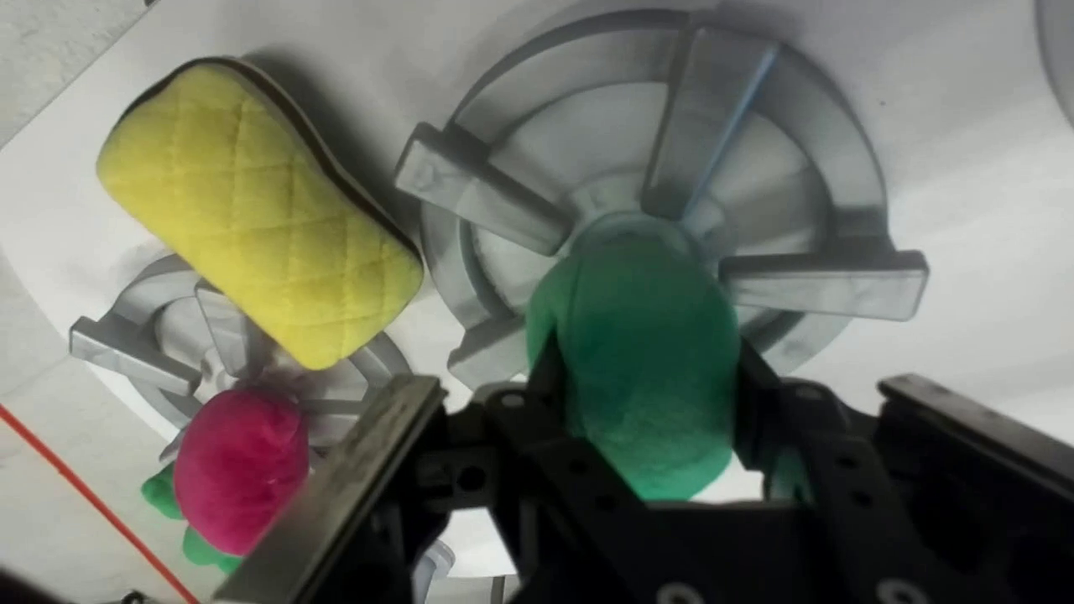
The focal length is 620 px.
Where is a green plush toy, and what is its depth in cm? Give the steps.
Pixel: (628, 300)
Edge pixels: (584, 249), (712, 480)
Size in the image = sqrt((712 - 584)**2 + (480 - 249)**2) = 264 px
True size ~ 6.5 cm
Depth = focal length * true size / size in the image = 620 * 6.5 / 264 = 15.3 cm
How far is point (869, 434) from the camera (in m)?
0.121
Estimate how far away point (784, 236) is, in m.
0.176
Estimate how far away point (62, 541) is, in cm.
166.6
